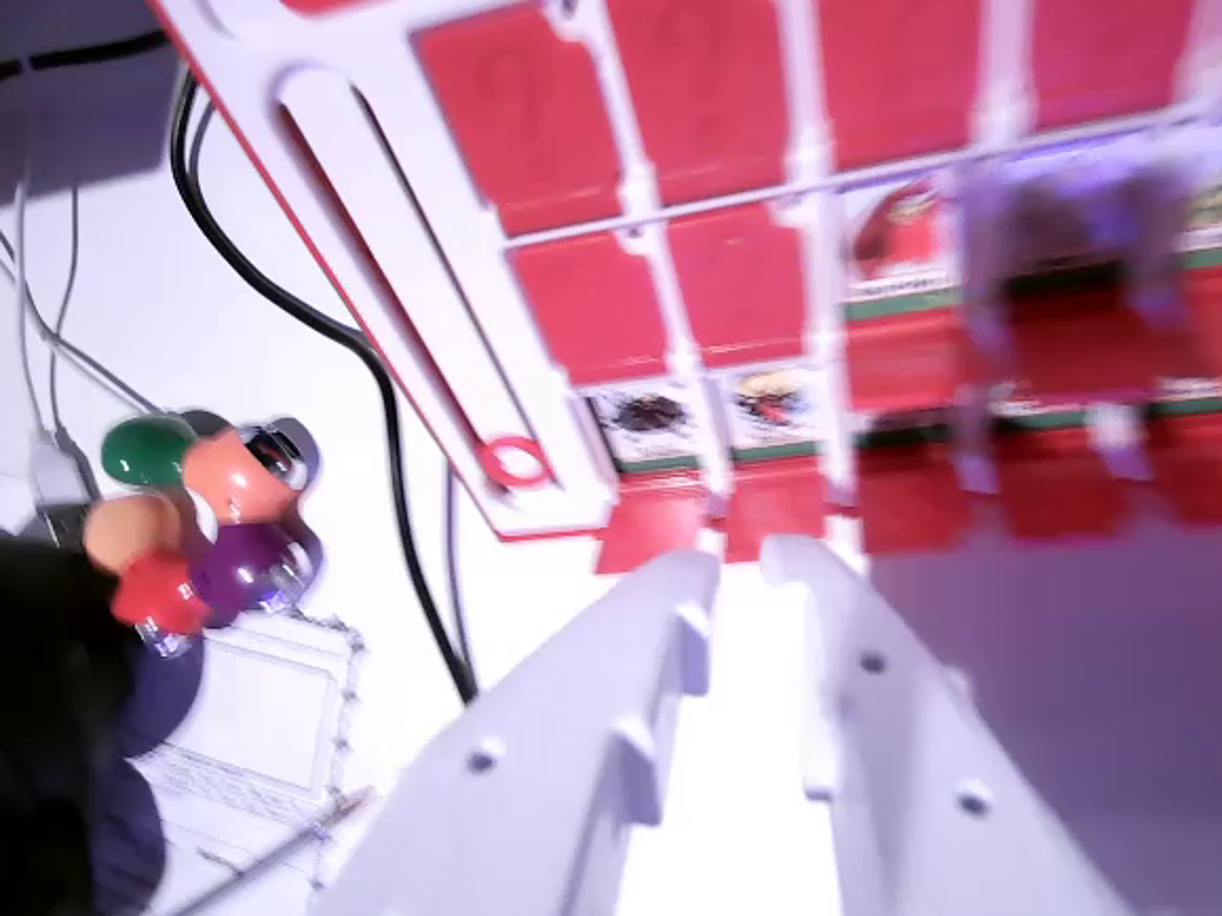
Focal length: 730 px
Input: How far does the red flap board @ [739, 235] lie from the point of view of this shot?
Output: About 14.2 centimeters.
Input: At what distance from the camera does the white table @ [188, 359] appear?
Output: It's 25.3 centimeters away.
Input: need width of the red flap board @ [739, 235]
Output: About 2.5 centimeters across.
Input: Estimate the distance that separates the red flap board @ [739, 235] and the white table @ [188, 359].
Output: About 21.2 centimeters, straight-line.
